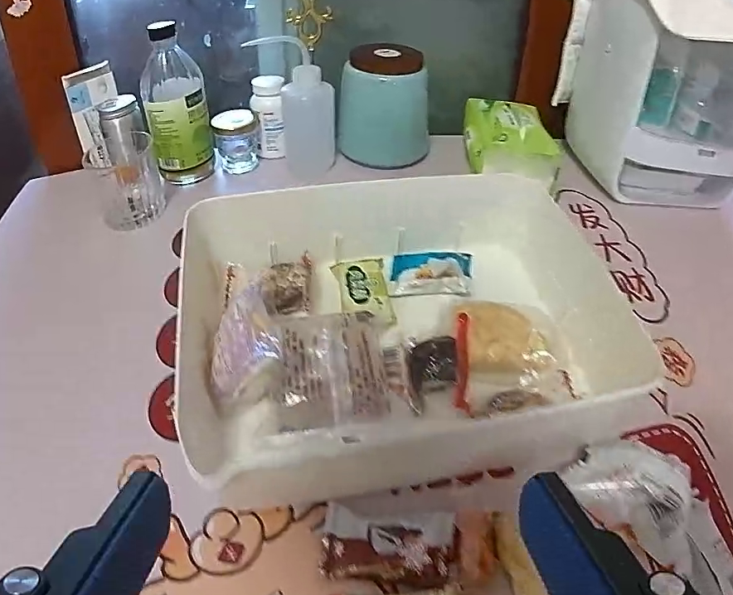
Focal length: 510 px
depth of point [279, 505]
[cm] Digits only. 31.2
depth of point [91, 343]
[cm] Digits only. 41.2
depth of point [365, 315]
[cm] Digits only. 39.4
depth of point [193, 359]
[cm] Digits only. 32.4
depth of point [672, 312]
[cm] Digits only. 46.8
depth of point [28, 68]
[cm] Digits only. 50.6
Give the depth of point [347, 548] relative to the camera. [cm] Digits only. 28.7
